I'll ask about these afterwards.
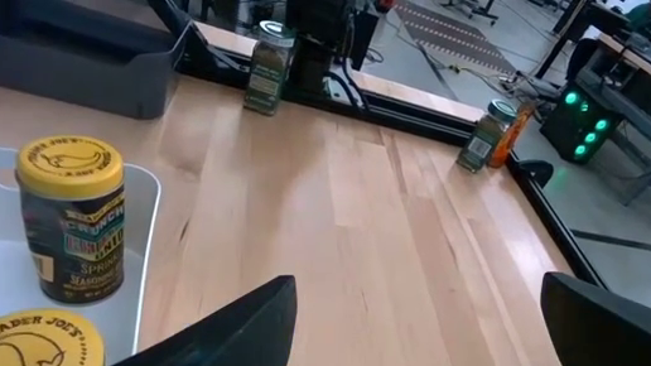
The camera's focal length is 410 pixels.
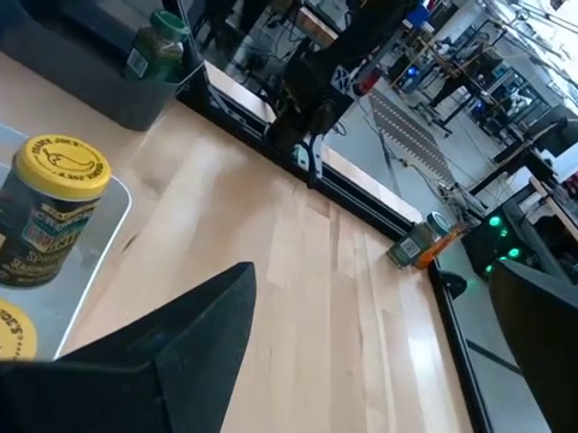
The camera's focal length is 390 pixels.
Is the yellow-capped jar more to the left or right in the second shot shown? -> left
